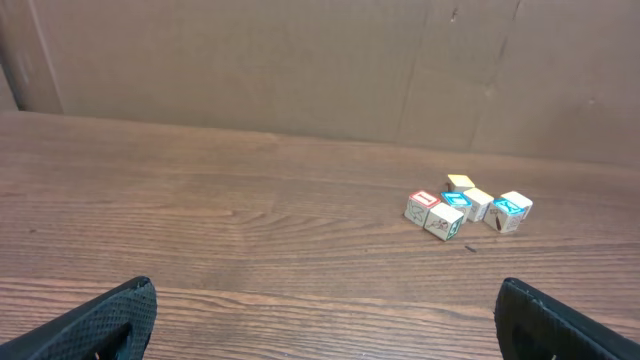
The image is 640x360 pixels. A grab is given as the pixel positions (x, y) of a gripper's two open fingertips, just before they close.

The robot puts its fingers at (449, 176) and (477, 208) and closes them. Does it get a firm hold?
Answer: No

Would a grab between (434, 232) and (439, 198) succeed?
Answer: No

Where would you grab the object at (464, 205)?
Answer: [[436, 186], [465, 224]]

